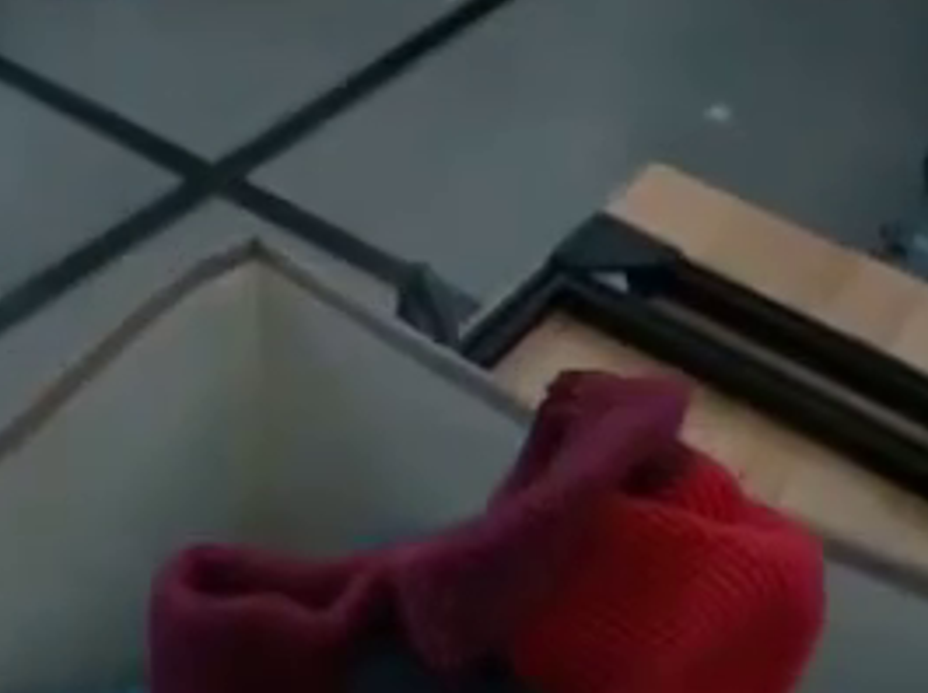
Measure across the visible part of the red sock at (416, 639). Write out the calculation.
True size ≈ 6.0 cm
Edge pixels: (152, 689), (816, 564)
Apparent size = sqrt((816 - 152)^2 + (689 - 564)^2) = 676 px
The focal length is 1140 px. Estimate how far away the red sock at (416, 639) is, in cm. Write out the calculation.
Depth = focal length * true size / apparent size = 1140 * 6.0 / 676 = 10.1 cm
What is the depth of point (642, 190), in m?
0.757
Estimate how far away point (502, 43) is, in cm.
238.3
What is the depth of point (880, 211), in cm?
209.9
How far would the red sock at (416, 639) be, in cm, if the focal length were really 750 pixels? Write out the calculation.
Depth = focal length * true size / apparent size = 750 * 6.0 / 676 = 6.7 cm
